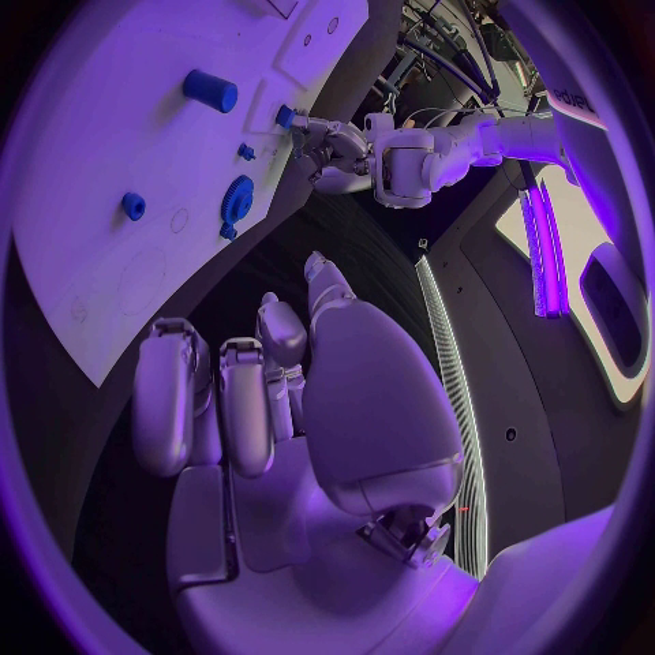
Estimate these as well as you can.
Please report the distance between the lens and the point at column 184, row 167. Round it.
0.1m
Estimate the distance between the camera and the point at column 471, row 225. Round it.
2.1m
How much distance lies between the point at column 471, row 225 and the point at column 445, row 300, point to point? Round it.
1.1m
In this picture, how far from the camera is the point at column 262, row 148? Round it.
0.2m
i need the depth for the point at column 455, row 359
Round it.
1.8m
